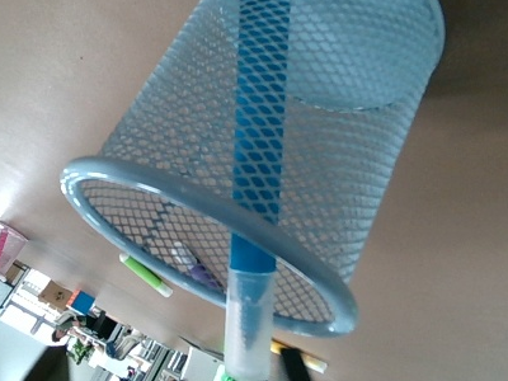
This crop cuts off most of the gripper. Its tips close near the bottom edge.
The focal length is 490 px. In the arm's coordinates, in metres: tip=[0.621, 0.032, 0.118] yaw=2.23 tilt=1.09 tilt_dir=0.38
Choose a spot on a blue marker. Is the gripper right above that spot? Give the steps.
Blue marker: pixel (257, 202)
Spot straight below the gripper: (216, 291)
Offset right in the image ≈ 0.007 m
Offset up in the image ≈ 0.078 m
Image right, in the arm's axes = (cos(yaw), sin(yaw)) = (cos(2.23), sin(2.23)) = (-0.612, 0.790)
Image up, in the arm's axes = (-sin(yaw), cos(yaw)) = (-0.790, -0.612)
Move = offset right · image right + offset up · image up = 0.007 · (-0.612, 0.790) + 0.078 · (-0.790, -0.612) = (-0.066, -0.042) m
New position = tip + move = (0.621, 0.032) + (-0.066, -0.042) = (0.555, -0.010) m
Distance to move = √((-0.066)² + (-0.042)²) = 0.078 m
Lined up (within 0.02 m)? 0.078 ≥ 0.02, so no
